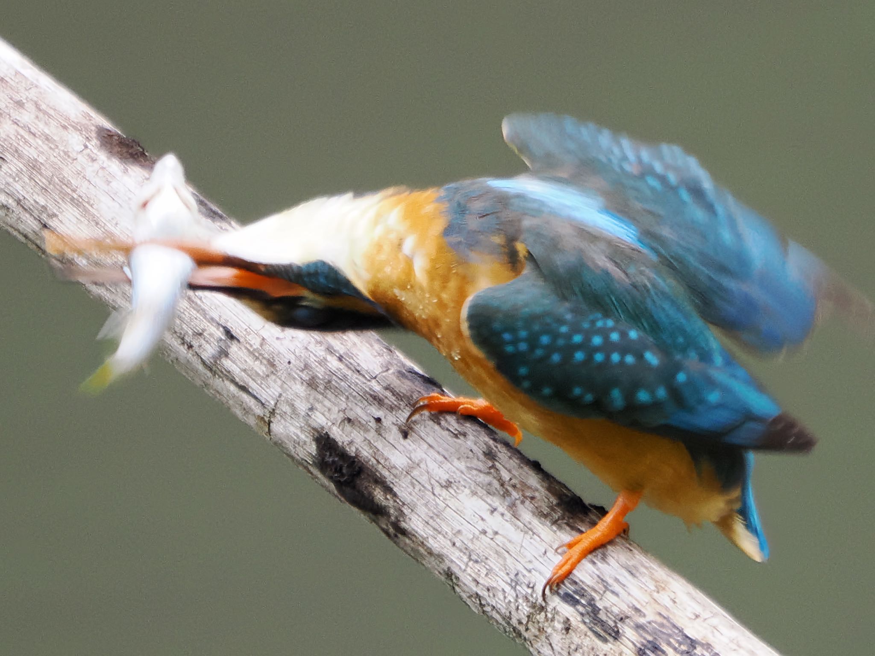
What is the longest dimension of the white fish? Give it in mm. 43 millimeters
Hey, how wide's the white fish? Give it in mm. 11 millimeters
